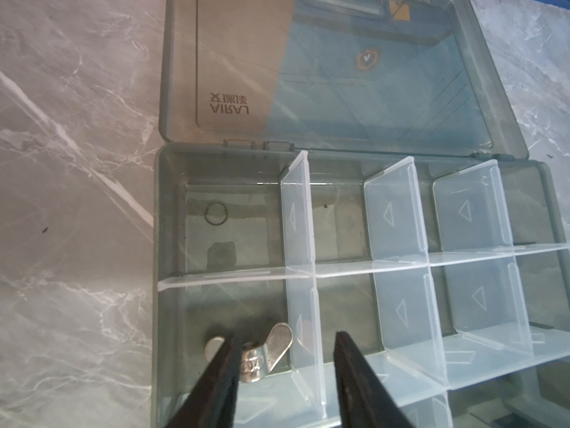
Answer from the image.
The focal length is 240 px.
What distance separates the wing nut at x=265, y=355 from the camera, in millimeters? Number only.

144

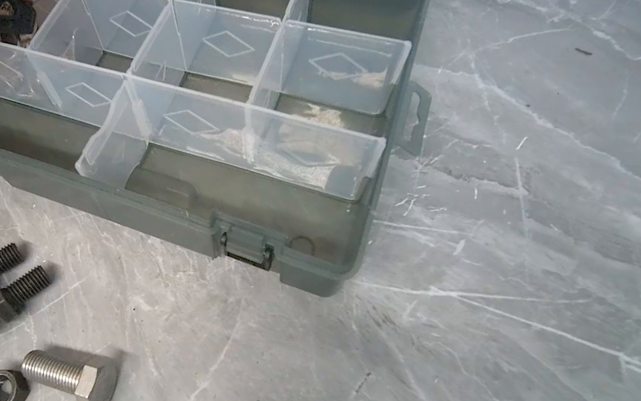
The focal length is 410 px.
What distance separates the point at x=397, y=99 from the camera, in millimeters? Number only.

250

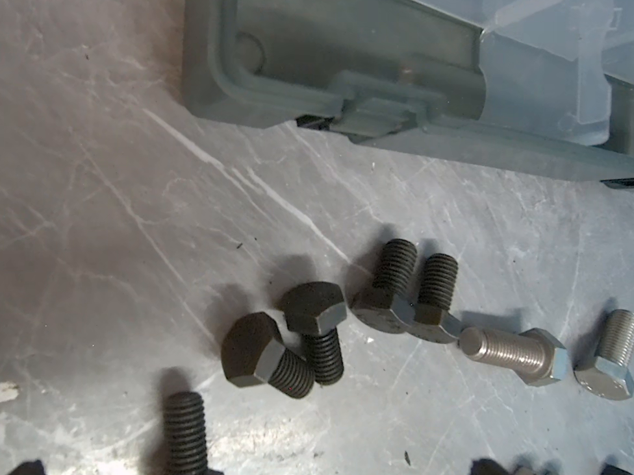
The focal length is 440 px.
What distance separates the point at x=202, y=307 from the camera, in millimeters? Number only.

150

